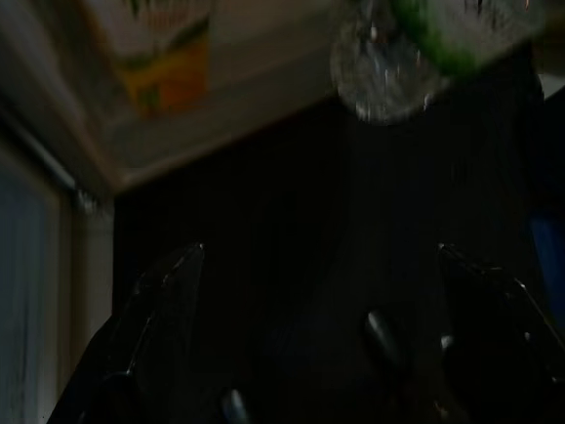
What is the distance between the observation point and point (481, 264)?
0.295 ft

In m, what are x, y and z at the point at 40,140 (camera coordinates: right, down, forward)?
(-0.219, -0.065, 0.366)

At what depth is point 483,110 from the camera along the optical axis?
2.873 ft

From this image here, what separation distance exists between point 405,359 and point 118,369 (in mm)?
692

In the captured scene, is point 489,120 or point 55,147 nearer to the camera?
point 55,147

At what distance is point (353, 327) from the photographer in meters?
0.68

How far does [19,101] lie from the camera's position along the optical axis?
0.981 feet

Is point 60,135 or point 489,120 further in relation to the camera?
point 489,120

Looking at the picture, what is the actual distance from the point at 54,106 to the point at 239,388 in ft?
1.56

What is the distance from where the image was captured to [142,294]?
0.266ft

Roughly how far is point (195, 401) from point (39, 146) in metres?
0.42

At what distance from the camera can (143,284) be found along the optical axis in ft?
0.28

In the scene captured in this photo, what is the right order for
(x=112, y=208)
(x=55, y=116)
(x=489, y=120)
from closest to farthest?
(x=55, y=116), (x=112, y=208), (x=489, y=120)

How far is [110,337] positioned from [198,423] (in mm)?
590

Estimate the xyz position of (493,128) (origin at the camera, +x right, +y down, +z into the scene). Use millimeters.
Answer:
(475, -188, 874)

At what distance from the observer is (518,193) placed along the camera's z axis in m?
0.85

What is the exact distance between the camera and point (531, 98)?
910 millimetres

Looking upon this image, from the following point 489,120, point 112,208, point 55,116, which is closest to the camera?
point 55,116

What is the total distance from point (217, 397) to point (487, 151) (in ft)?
2.42

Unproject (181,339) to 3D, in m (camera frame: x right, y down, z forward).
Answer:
(-0.022, 0.029, 0.089)

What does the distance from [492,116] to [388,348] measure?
1.879 feet

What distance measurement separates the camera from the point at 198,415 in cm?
58.3
